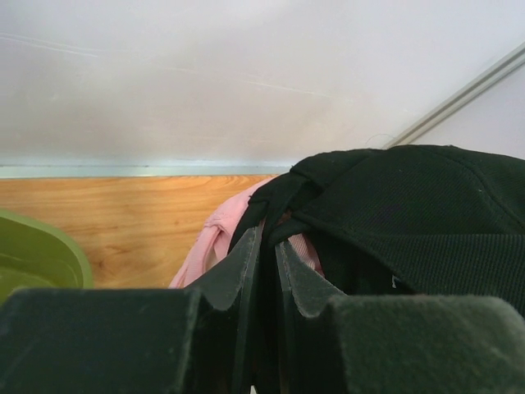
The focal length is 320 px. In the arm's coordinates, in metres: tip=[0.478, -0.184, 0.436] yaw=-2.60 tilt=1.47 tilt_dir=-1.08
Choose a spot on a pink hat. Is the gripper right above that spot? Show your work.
Pink hat: at (208, 250)
Where the gripper would land: (266, 239)
Gap right in the image ≈ -0.017 m
Gap up in the image ≈ 0.003 m
Image right, in the arm's axes = (cos(yaw), sin(yaw)) = (cos(-2.60), sin(-2.60)) = (-0.857, -0.516)
Image up, in the arm's axes = (-sin(yaw), cos(yaw)) = (0.516, -0.857)
Move = gap right · image right + gap up · image up = -0.017 · (-0.857, -0.516) + 0.003 · (0.516, -0.857) = (0.016, 0.006) m
New position = tip + move = (0.478, -0.184) + (0.016, 0.006) = (0.494, -0.178) m
Distance to move = √(0.016² + 0.006²) = 0.017 m
Lined up (within 0.02 m)? 0.017 < 0.02, so yes
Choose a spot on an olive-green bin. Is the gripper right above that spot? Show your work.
Olive-green bin: at (38, 256)
Where the gripper would land: (266, 239)
Gap right in the image ≈ -0.140 m
Gap up in the image ≈ 0.080 m (measured in the arm's xy plane; from this camera angle, the point appears below the landing spot)
Image right, in the arm's axes = (cos(yaw), sin(yaw)) = (cos(-2.60), sin(-2.60)) = (-0.857, -0.516)
Image up, in the arm's axes = (-sin(yaw), cos(yaw)) = (0.516, -0.857)
Move = gap right · image right + gap up · image up = -0.140 · (-0.857, -0.516) + 0.080 · (0.516, -0.857) = (0.161, 0.004) m
New position = tip + move = (0.478, -0.184) + (0.161, 0.004) = (0.639, -0.180) m
Distance to move = √(0.161² + 0.004²) = 0.161 m
Lined up (within 0.02 m)? 0.161 ≥ 0.02, so no
